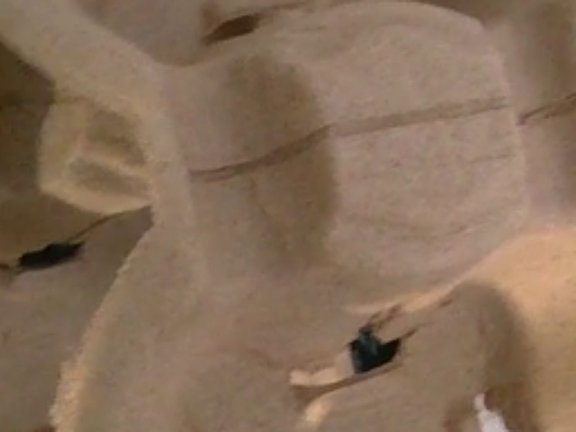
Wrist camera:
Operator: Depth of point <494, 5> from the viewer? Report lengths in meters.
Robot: approximately 0.139 meters
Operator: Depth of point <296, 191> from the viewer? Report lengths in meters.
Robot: approximately 0.101 meters
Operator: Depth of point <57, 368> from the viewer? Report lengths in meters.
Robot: approximately 0.192 meters
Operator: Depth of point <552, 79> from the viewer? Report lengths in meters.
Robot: approximately 0.129 meters
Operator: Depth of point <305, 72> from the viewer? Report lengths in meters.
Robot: approximately 0.099 meters
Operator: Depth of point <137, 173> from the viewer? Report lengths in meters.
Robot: approximately 0.157 meters
